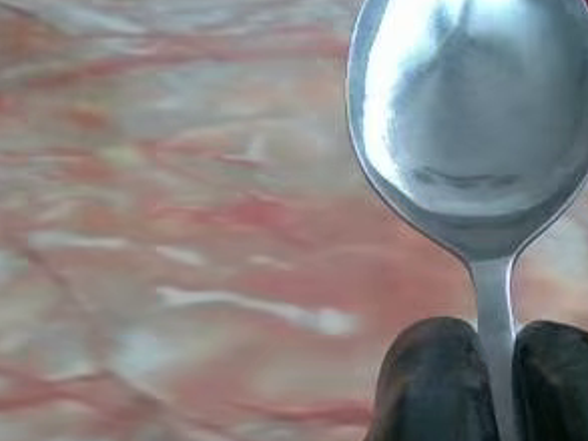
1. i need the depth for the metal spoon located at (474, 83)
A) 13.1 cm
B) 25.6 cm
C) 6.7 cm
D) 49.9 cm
A)
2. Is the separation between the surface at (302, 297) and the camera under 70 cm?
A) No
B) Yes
B)
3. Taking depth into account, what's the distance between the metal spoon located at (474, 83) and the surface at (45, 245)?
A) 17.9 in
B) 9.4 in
B)
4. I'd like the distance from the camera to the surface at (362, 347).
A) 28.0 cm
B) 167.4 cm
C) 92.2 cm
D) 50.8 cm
A)
